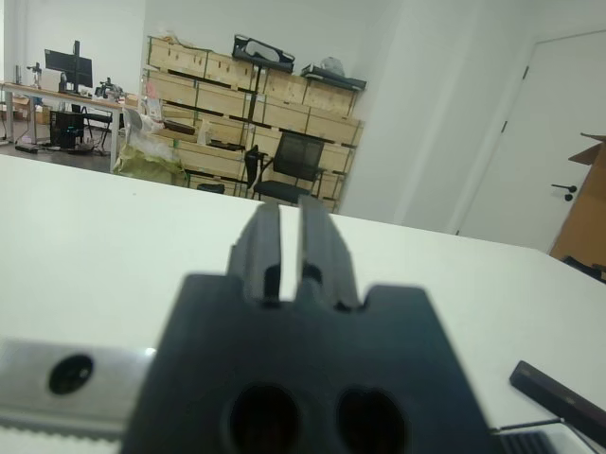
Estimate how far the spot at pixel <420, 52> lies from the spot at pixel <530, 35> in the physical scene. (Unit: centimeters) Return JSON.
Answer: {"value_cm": 80.6}
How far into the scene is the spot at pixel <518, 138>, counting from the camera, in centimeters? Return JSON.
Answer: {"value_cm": 196.2}
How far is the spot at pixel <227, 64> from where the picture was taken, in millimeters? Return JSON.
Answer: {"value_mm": 2356}
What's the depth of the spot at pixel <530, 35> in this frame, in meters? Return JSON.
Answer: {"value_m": 1.986}
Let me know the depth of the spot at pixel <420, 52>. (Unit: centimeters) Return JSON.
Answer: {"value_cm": 210.6}
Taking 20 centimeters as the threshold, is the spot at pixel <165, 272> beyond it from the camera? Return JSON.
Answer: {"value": true}
